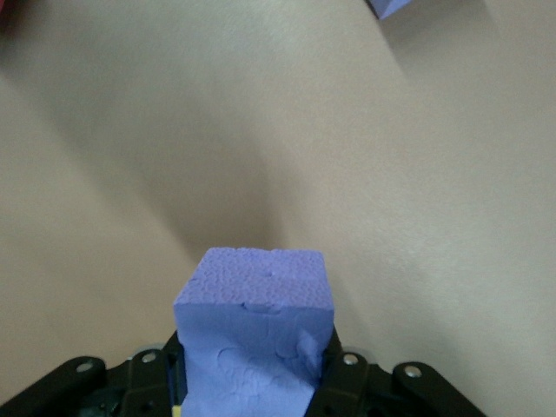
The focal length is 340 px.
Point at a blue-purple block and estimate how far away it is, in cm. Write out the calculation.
Location: (254, 310)
Endpoints: (178, 332), (331, 332)
Size in pixels = 331 - 178 = 153 px
Physical size ≈ 5.5 cm
Depth = focal length · physical size / size in pixels = 340 · 5.5 / 153 = 12.2 cm
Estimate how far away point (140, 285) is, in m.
0.257
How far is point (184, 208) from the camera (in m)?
0.242
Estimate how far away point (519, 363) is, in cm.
24.6
